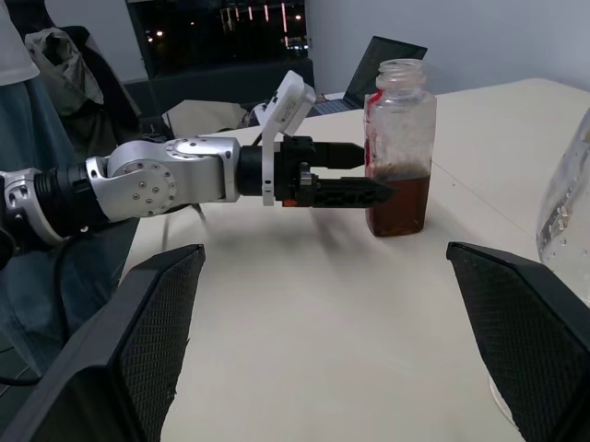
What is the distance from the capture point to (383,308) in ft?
0.936

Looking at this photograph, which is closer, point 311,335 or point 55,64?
point 311,335

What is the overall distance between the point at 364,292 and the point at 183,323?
0.775 ft

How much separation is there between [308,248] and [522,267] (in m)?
0.285

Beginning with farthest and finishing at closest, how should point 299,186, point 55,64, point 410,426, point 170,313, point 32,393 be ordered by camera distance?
point 55,64
point 299,186
point 410,426
point 170,313
point 32,393

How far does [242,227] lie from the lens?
40.3cm

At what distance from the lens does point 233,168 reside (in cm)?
32.1

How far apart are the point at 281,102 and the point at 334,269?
0.151m

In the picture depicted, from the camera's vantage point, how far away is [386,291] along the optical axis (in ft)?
0.982

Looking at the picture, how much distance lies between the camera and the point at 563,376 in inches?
2.41

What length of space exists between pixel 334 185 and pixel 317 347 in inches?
5.26

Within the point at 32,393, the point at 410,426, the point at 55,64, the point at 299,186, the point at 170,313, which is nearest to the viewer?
the point at 32,393

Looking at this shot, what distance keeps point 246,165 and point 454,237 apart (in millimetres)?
208

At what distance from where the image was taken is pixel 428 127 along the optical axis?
1.021 feet

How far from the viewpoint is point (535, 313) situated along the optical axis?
6.8 centimetres

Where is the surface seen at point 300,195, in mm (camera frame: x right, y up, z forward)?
(9, 21, 315)

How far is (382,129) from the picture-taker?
0.298m

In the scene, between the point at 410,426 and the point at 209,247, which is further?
the point at 209,247

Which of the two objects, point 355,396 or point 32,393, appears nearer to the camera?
point 32,393

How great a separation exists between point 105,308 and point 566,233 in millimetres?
158

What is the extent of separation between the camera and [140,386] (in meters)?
0.063

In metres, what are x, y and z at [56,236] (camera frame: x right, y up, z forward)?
(-0.197, -0.014, 0.303)

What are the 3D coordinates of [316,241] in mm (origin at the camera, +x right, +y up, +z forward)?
(26, -22, 366)
